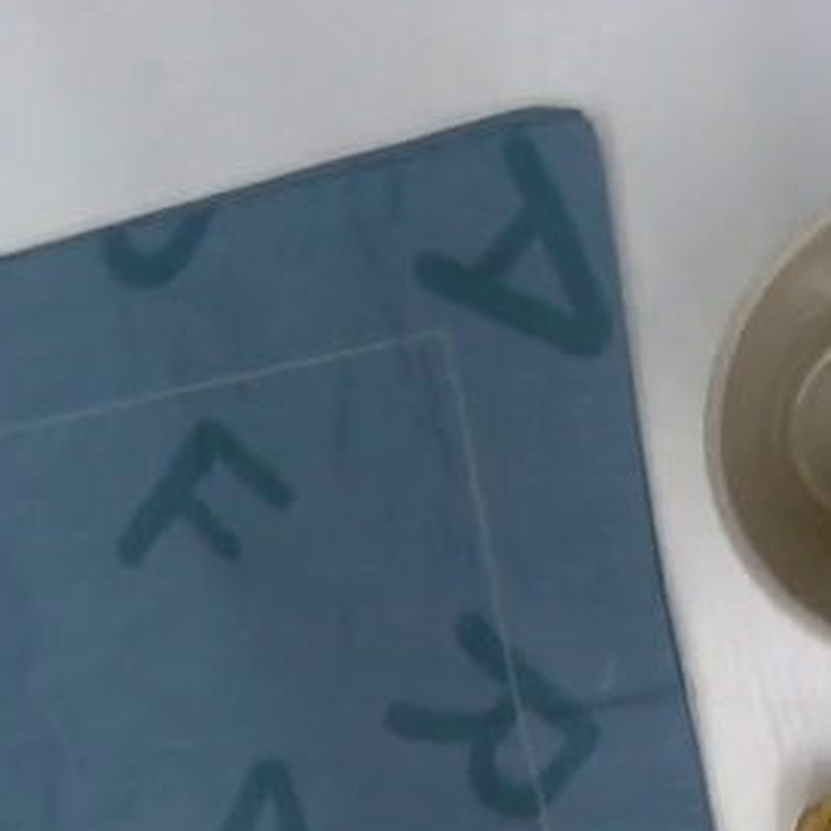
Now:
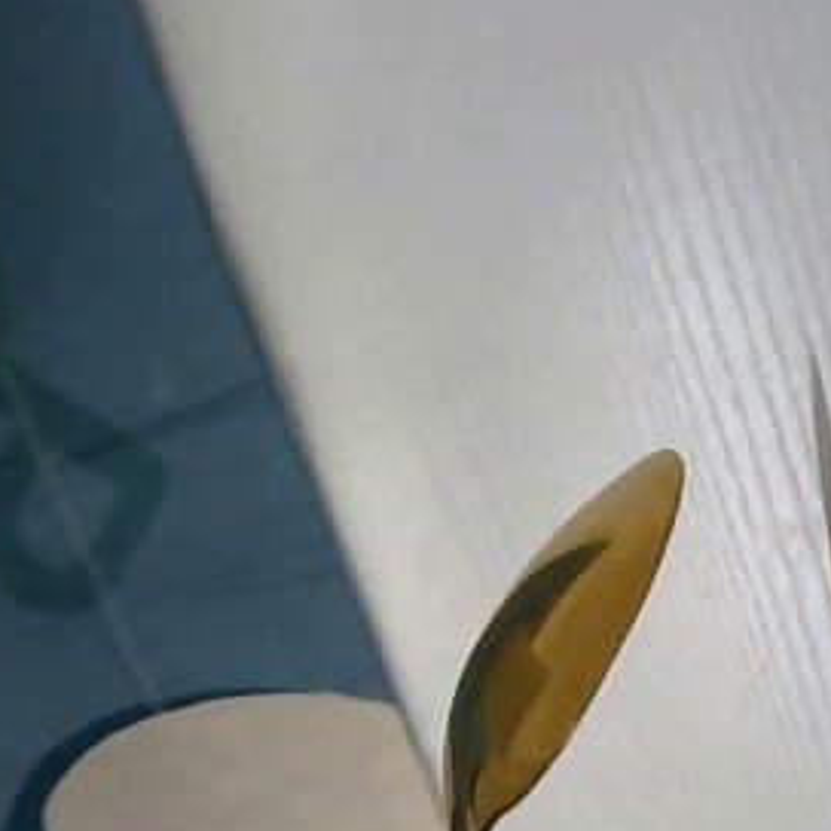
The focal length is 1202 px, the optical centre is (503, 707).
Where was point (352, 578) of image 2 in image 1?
[714, 825]
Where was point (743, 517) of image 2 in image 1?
out of view
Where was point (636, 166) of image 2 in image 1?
out of view
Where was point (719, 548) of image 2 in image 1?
out of view
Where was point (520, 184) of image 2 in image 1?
out of view
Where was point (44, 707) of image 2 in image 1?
out of view
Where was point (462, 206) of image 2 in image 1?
out of view
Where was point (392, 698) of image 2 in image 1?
out of view
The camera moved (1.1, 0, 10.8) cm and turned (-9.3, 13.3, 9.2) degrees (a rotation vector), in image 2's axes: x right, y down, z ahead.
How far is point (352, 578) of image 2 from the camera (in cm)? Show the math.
In image 1: (714, 825)
Lens distortion: small
Without the rotation = (714, 825) rotated by (9.3, -13.3, -9.2) degrees = (434, 617)
Parallax in x = 434 - 352 = 82 px
Pixels from centre = 434 - 503 = -69 px
Depth = (focal length × move right - pixels from centre × move ahead) / parallax = (1202 × 1.1 - (-69) × 10.8) / 82 = (1322.2 - (-745.2)) / 82 = 2067.4 / 82 = 25.2 cm
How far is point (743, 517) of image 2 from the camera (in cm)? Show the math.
In image 1: out of view, so can't triangulate
Depth by eye ≈ 25.5 cm
